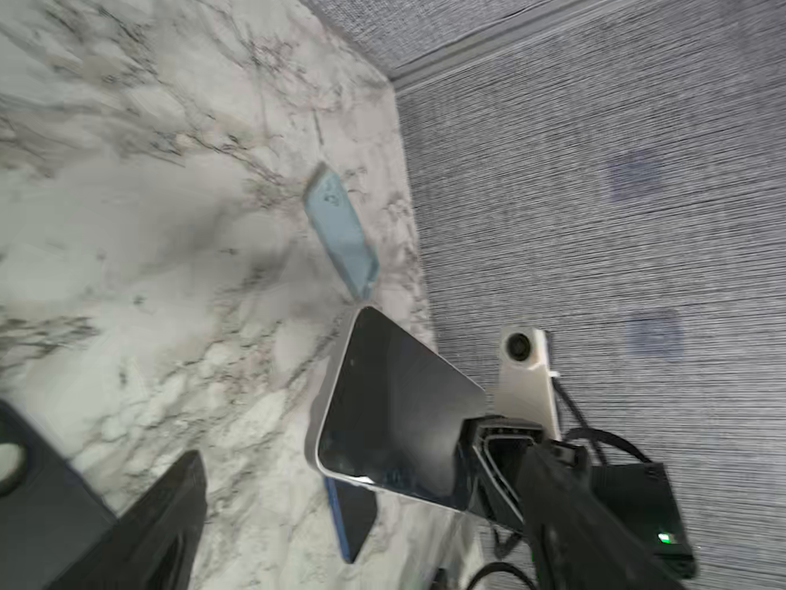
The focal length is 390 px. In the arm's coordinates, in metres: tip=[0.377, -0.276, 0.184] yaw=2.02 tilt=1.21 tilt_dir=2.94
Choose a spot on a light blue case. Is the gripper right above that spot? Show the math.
Light blue case: pixel (342, 227)
Spot straight below the gripper: (356, 475)
Offset right in the picture ≈ 0.259 m (as if seen from straight overhead; perspective puts the point's pixel left of the landing spot)
Offset up in the picture ≈ 0.201 m
Picture right, in the arm's axes = (cos(yaw), sin(yaw)) = (cos(2.02), sin(2.02)) = (-0.434, 0.901)
Picture up, in the arm's axes = (-sin(yaw), cos(yaw)) = (-0.901, -0.434)
Move = offset right × picture right + offset up × picture up = 0.259 × (-0.434, 0.901) + 0.201 × (-0.901, -0.434) = (-0.294, 0.146) m
Target = tip + move = (0.377, -0.276) + (-0.294, 0.146) = (0.083, -0.130) m
Distance to move = √((-0.294)² + 0.146²) = 0.328 m
Lined up (within 0.02 m)? 0.328 ≥ 0.02, so no
